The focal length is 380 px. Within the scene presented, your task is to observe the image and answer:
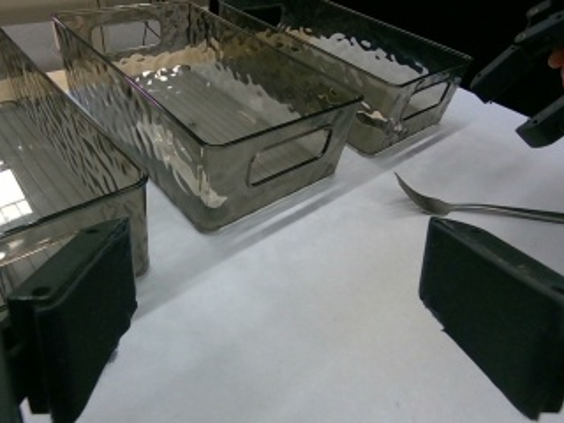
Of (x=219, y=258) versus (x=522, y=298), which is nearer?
(x=522, y=298)

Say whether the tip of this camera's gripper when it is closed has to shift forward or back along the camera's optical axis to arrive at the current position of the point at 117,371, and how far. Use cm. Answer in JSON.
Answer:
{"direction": "forward", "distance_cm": 7.9}

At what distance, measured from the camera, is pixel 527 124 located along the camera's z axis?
0.264m

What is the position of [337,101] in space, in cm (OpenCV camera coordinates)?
(4.6, -9.4, 33.0)

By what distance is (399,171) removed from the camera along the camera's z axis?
383 mm

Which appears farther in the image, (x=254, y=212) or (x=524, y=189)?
(x=524, y=189)

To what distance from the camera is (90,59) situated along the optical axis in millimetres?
306

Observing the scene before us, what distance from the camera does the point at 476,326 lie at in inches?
3.36

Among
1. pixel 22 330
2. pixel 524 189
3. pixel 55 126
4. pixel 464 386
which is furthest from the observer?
pixel 524 189

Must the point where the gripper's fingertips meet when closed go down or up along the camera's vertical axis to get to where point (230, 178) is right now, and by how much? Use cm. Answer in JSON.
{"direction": "up", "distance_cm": 2.9}

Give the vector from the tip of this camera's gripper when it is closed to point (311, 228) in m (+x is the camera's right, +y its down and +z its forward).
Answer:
(0.022, 0.005, 0.186)

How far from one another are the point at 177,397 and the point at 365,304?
13.1cm

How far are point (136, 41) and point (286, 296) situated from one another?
0.345 meters

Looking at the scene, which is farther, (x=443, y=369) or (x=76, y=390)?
(x=443, y=369)

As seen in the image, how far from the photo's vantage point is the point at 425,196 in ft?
1.108

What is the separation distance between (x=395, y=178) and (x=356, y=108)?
0.309 feet

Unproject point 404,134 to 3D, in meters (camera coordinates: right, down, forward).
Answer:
(0.129, -0.082, 0.419)

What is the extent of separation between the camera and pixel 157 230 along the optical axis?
270 millimetres

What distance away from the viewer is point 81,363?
64 millimetres

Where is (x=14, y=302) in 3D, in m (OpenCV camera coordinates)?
(-0.042, 0.014, 0.057)

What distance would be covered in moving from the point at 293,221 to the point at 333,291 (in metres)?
0.069

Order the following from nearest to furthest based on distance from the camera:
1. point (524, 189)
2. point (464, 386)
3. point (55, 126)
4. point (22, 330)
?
1. point (22, 330)
2. point (464, 386)
3. point (55, 126)
4. point (524, 189)

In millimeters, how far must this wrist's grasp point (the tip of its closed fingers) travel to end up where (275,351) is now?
128

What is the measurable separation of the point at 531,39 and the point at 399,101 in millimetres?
101

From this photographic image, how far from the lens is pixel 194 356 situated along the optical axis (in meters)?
0.207

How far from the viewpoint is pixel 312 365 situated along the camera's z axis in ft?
0.715

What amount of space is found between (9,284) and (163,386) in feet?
0.366
